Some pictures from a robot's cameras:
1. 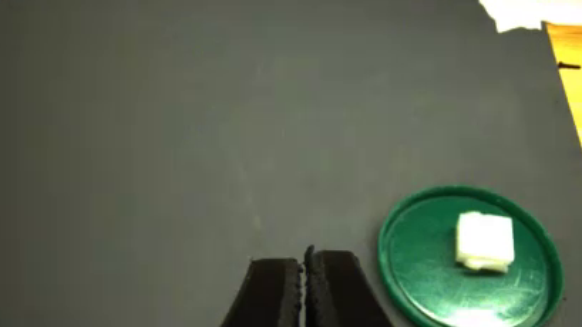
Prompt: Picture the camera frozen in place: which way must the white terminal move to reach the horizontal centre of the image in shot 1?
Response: left

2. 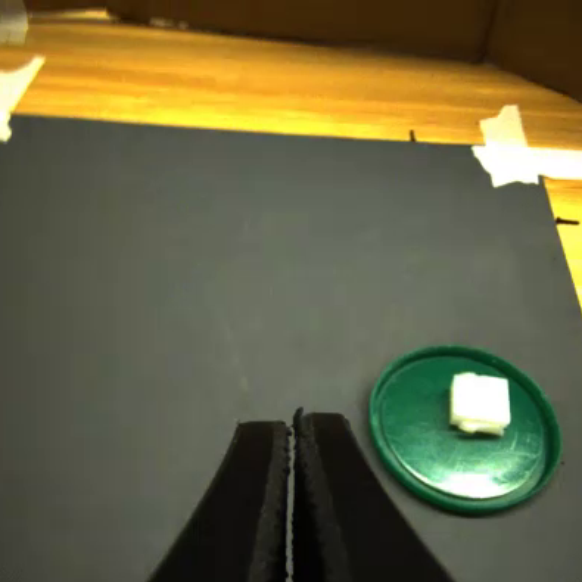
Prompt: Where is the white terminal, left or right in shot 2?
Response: right

